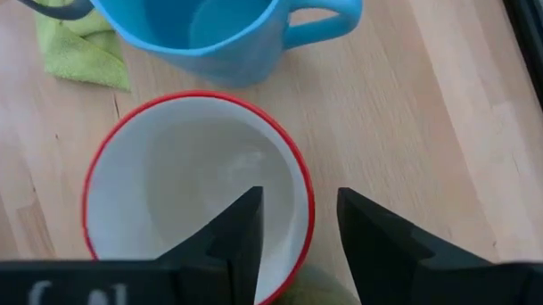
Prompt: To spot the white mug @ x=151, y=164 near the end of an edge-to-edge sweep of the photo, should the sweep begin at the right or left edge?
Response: right

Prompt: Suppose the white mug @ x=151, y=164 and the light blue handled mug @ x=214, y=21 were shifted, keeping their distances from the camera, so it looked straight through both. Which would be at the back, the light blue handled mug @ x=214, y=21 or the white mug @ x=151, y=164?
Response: the light blue handled mug

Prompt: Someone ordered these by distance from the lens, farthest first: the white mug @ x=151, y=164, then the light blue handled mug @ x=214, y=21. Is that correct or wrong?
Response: wrong

